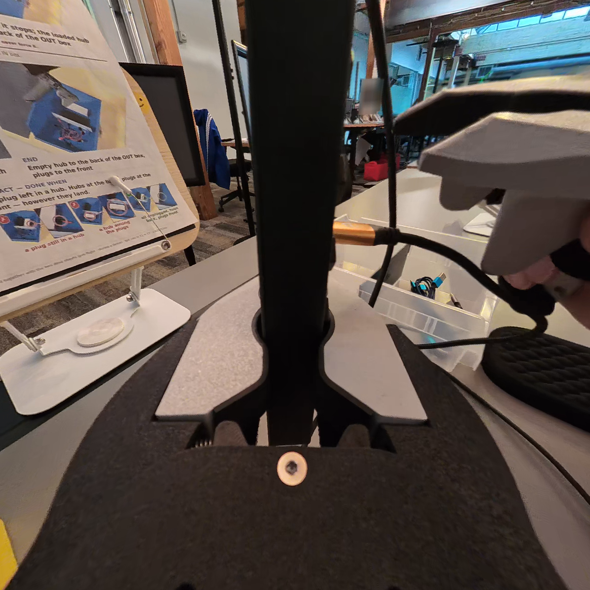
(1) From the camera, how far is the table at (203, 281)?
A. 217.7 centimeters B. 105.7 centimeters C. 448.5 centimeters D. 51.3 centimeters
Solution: D
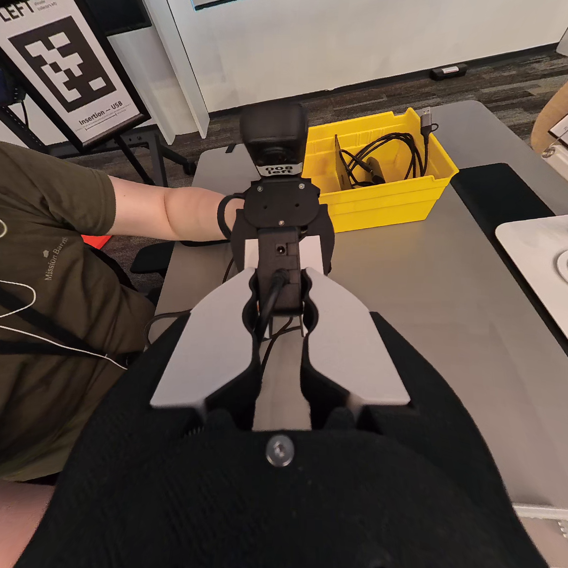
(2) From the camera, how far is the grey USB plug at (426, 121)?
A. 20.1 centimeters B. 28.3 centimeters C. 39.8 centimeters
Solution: C
